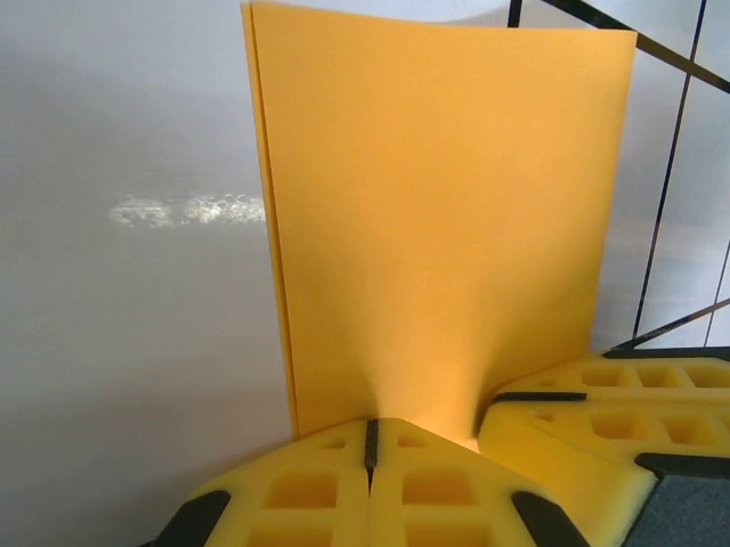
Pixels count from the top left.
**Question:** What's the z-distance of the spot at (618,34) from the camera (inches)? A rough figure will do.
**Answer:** 5

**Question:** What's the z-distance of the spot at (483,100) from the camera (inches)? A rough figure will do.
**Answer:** 4

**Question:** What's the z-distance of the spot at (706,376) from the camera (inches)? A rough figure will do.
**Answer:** 4

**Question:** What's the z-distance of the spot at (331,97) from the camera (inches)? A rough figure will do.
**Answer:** 3

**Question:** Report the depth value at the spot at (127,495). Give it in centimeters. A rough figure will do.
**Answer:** 7

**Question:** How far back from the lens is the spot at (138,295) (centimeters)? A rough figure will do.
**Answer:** 6

